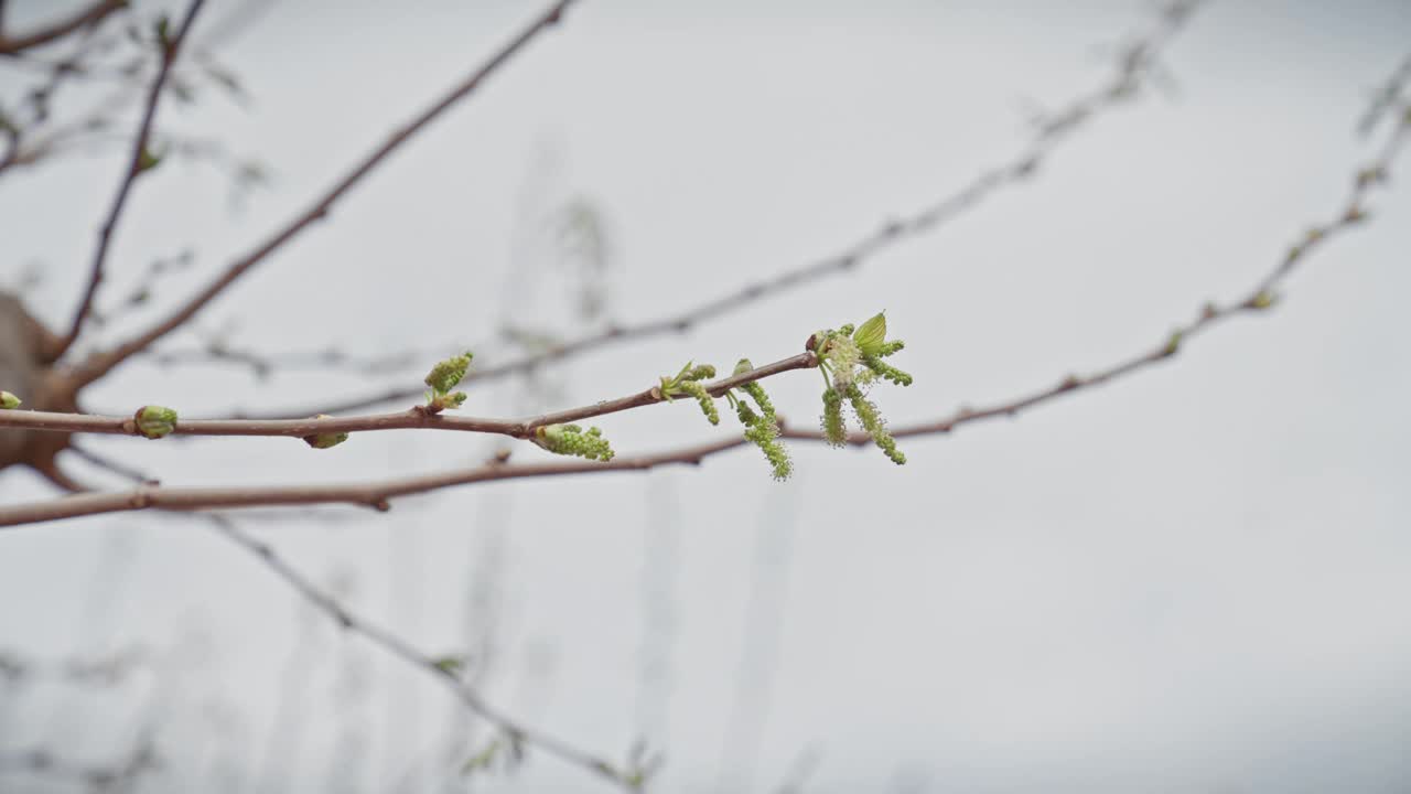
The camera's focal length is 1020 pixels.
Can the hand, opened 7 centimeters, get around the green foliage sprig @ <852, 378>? yes
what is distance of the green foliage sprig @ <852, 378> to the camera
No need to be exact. about 35 centimeters
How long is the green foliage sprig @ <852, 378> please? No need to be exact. about 5 centimeters
